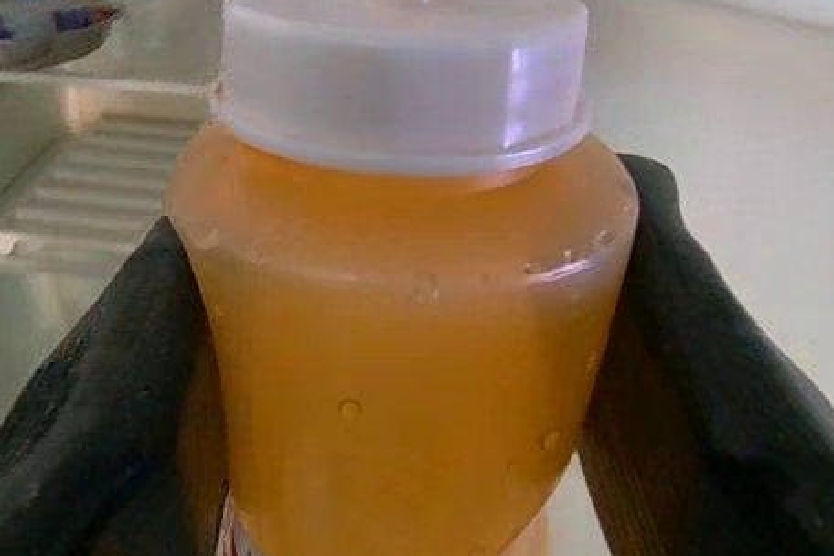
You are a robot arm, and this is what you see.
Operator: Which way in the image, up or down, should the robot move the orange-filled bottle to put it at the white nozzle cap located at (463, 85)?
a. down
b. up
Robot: b.
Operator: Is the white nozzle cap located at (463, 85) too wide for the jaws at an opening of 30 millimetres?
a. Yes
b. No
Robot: b.
